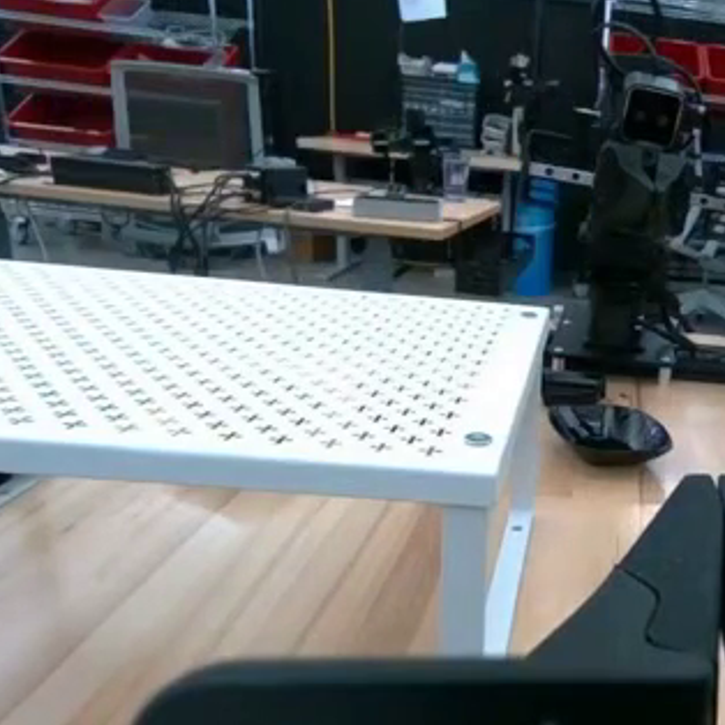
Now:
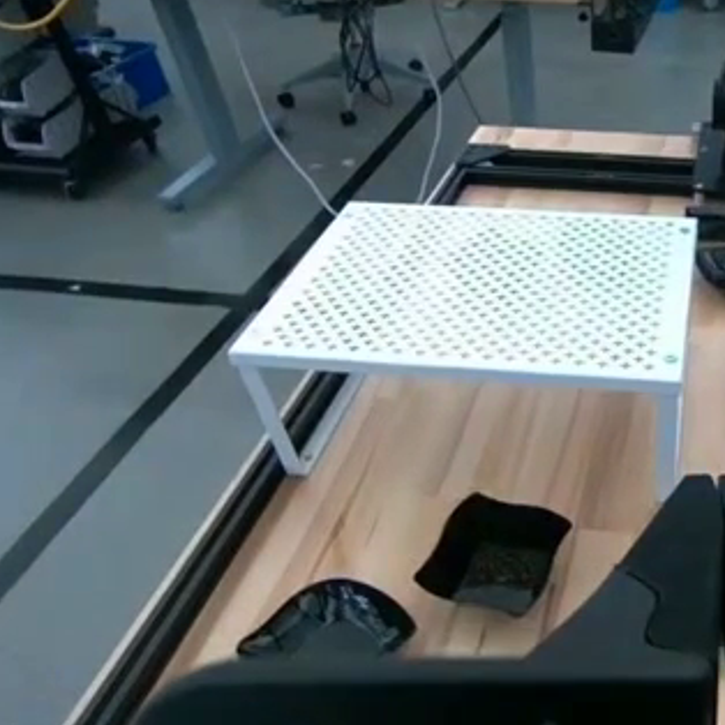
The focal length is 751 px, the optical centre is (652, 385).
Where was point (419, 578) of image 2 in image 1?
out of view
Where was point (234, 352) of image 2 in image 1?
out of view
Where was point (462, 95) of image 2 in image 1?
hidden
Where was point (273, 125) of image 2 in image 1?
hidden
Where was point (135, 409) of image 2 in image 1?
out of view
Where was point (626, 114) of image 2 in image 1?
hidden
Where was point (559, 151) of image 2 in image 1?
hidden
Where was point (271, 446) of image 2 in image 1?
out of view
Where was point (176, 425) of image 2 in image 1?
out of view
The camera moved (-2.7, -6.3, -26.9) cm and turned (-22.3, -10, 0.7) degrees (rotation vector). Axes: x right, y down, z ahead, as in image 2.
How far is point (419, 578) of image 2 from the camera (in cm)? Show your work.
Match in image 1: out of view, so can't triangulate
Depth ≈ 52.7 cm
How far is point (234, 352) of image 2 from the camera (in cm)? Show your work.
Match in image 1: out of view, so can't triangulate
Depth ≈ 51.9 cm
